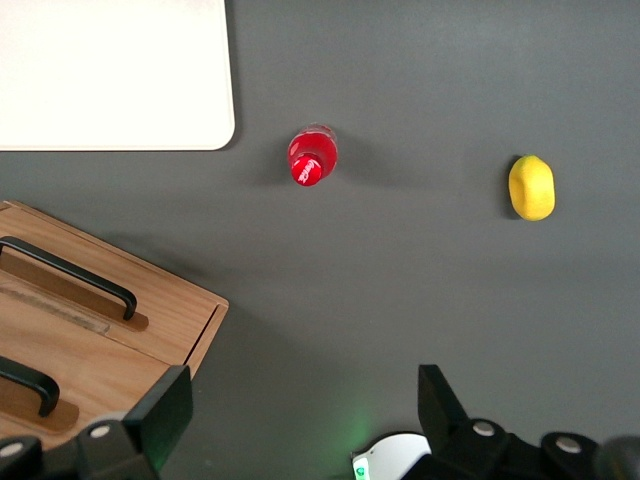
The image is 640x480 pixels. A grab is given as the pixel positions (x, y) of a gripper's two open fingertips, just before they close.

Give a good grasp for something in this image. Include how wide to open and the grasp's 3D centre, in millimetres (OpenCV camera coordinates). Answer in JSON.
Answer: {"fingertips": [[281, 136], [340, 179]], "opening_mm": 67, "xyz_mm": [-12, -75, 353]}

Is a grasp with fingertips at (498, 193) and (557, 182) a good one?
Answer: Yes

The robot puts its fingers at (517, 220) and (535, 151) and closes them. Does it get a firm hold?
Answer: Yes

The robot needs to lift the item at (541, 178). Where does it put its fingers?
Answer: [[500, 190], [555, 185]]

